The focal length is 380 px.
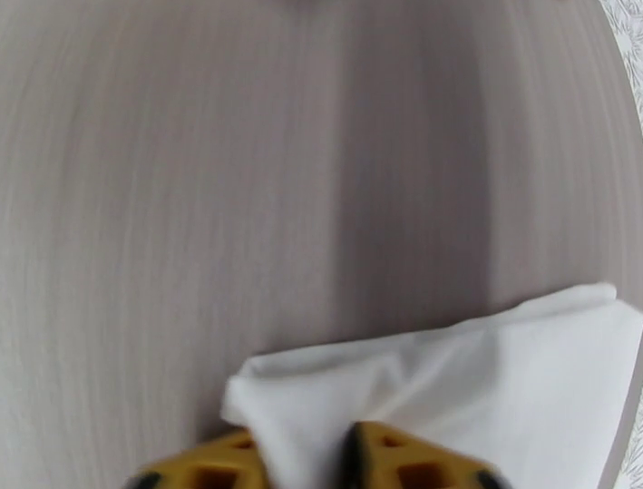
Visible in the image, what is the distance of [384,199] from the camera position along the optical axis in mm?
111

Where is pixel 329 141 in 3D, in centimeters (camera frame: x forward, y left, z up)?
(10.4, -0.2, 2.9)

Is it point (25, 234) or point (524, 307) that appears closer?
point (25, 234)

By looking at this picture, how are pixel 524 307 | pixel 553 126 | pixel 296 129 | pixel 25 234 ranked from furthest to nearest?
pixel 553 126
pixel 524 307
pixel 296 129
pixel 25 234

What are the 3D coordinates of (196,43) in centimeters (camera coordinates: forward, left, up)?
(8.9, 3.4, 5.5)

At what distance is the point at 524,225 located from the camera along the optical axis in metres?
0.14

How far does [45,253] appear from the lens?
0.07 meters

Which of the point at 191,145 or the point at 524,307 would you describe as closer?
the point at 191,145

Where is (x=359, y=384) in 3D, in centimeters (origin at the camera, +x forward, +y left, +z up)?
(9.2, -1.0, -3.5)

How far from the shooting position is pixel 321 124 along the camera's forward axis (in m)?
0.10

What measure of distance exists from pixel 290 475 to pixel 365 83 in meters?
0.11

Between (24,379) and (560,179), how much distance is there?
219mm

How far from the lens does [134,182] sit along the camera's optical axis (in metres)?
0.08

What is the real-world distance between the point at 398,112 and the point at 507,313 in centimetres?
8.3

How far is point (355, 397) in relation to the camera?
89mm

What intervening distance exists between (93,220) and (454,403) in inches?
4.39

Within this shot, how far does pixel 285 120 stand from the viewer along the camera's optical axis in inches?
3.90

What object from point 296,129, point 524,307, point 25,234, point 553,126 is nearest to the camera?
point 25,234

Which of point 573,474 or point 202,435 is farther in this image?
point 573,474

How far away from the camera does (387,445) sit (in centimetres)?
7.5

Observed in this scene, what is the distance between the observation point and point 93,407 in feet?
0.24

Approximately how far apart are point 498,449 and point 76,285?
0.14 m

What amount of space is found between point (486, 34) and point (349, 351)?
0.15m
